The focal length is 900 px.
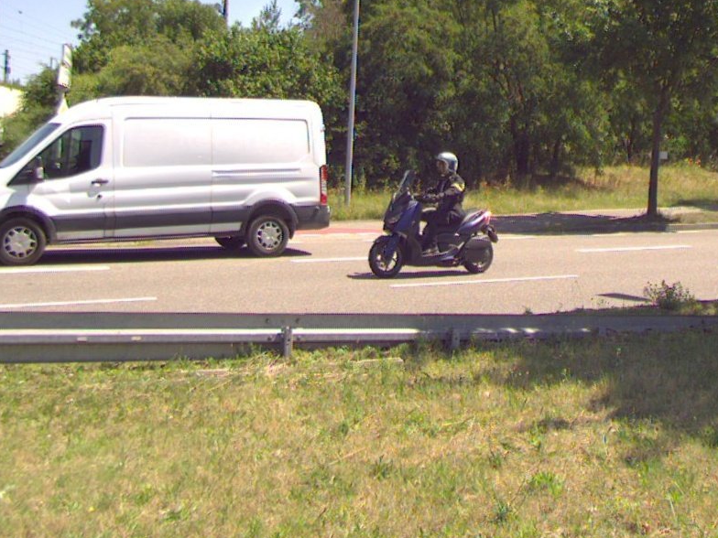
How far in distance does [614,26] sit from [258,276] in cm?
1449

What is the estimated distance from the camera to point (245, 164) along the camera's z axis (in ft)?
47.5

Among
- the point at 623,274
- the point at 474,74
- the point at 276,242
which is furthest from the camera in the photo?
the point at 474,74

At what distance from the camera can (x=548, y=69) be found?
3398cm

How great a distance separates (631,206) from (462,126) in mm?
7123

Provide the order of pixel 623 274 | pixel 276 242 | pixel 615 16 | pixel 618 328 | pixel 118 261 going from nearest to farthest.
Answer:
1. pixel 618 328
2. pixel 623 274
3. pixel 118 261
4. pixel 276 242
5. pixel 615 16

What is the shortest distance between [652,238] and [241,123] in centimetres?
897

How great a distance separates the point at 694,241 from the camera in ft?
58.6

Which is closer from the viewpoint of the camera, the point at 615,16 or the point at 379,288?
the point at 379,288

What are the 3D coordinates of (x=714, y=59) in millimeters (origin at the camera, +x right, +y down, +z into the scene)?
(10011, -5632, 24350)

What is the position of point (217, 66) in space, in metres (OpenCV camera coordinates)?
(-4.69, -6.50, 29.83)

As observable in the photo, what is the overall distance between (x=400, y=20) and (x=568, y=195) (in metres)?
8.10

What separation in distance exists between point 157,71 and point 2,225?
17550 millimetres

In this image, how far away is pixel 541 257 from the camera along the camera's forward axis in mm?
14162

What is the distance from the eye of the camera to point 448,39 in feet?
105

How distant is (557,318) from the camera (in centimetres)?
708

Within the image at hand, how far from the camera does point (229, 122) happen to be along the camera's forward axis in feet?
47.1

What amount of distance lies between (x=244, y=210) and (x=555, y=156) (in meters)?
24.2

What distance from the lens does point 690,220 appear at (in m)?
24.4

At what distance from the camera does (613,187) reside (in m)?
32.7

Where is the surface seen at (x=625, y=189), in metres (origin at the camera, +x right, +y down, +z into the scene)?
(9.39, -2.66, 31.15)

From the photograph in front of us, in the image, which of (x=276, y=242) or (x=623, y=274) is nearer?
(x=623, y=274)

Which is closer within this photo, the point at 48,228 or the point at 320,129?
the point at 48,228
